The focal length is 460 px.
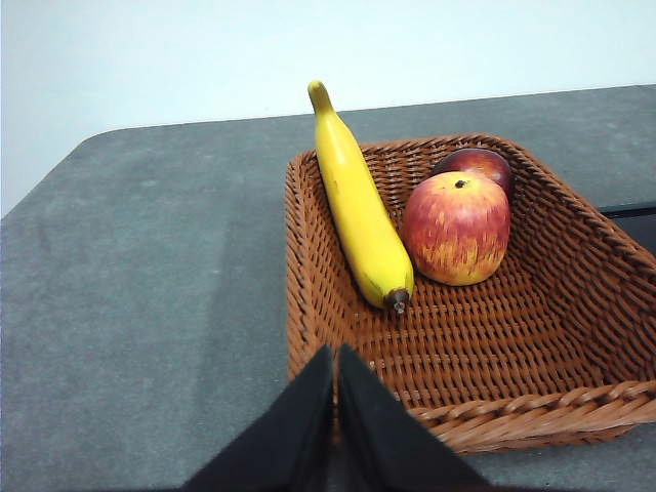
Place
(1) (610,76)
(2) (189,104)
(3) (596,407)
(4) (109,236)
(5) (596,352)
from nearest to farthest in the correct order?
(3) (596,407), (5) (596,352), (4) (109,236), (2) (189,104), (1) (610,76)

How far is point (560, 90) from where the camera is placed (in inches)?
28.73

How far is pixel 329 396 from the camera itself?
10.3 cm

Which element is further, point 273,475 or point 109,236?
point 109,236

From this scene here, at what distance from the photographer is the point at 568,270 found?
292 mm

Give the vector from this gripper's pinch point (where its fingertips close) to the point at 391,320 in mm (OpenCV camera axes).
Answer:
(35, 18, 175)

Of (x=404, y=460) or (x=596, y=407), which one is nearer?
(x=404, y=460)

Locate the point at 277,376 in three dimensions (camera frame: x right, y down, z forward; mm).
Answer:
(-35, 77, 277)

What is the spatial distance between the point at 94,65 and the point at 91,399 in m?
0.533

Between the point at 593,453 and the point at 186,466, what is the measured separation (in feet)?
0.651

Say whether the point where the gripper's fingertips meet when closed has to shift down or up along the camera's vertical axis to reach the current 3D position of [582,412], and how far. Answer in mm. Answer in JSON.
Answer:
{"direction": "down", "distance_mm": 34}

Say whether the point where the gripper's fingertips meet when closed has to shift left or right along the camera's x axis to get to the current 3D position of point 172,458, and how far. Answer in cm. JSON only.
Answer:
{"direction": "left", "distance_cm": 8.3}

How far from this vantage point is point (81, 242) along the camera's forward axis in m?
0.422

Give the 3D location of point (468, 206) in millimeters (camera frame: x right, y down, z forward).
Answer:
(83, -25, 289)

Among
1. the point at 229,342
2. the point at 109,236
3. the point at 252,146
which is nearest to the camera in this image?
the point at 229,342

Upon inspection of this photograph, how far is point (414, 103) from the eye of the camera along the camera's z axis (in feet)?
2.345

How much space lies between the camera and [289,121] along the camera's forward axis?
0.688 m

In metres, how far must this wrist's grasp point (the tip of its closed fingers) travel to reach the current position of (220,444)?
0.151

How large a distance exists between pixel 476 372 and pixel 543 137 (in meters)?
0.410

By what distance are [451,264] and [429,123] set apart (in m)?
0.393

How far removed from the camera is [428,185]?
312 mm

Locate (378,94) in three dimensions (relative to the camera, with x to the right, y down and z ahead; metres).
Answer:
(0.065, -0.229, 0.701)

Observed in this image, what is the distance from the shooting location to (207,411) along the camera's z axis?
0.259m

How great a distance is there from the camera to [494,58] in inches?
27.21

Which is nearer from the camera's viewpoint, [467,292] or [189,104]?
[467,292]

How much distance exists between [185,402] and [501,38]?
0.653 metres

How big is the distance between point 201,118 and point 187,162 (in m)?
0.147
